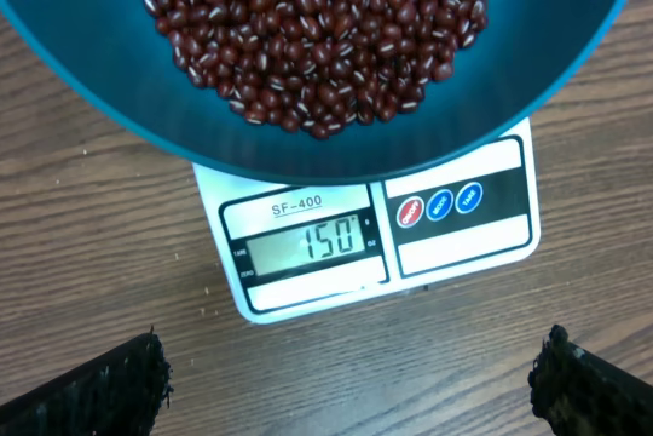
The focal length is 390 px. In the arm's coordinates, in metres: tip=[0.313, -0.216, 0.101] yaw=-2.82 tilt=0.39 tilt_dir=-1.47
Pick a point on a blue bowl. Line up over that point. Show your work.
Blue bowl: at (93, 36)
Where the gripper would land: (340, 274)
Gap right in the picture ≈ -0.073 m
Gap up in the picture ≈ 0.082 m
Picture right, in the arm's axes = (cos(yaw), sin(yaw)) = (cos(-2.82), sin(-2.82)) = (-0.949, -0.316)
Picture up, in the arm's axes = (-sin(yaw), cos(yaw)) = (0.316, -0.949)
Move = gap right * picture right + gap up * picture up = -0.073 * (-0.949, -0.316) + 0.082 * (0.316, -0.949) = (0.095, -0.055) m
Target = tip + move = (0.313, -0.216) + (0.095, -0.055) = (0.408, -0.271) m
Distance to move = sqrt(0.095^2 + (-0.055)^2) = 0.110 m
Lined up to begin with (within 0.02 m)? 0.110 >= 0.02, so no
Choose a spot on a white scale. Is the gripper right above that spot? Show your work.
White scale: at (327, 247)
Where the gripper would land: (340, 274)
Gap right in the picture ≈ -0.007 m
Gap up in the picture ≈ 0.013 m
Picture right, in the arm's axes = (cos(yaw), sin(yaw)) = (cos(-2.82), sin(-2.82)) = (-0.949, -0.316)
Picture up, in the arm's axes = (-sin(yaw), cos(yaw)) = (0.316, -0.949)
Move = gap right * picture right + gap up * picture up = -0.007 * (-0.949, -0.316) + 0.013 * (0.316, -0.949) = (0.011, -0.010) m
Target = tip + move = (0.313, -0.216) + (0.011, -0.010) = (0.324, -0.226) m
Distance to move = sqrt(0.011^2 + (-0.010)^2) = 0.015 m
Lined up (within 0.02 m)? 0.015 < 0.02, so yes
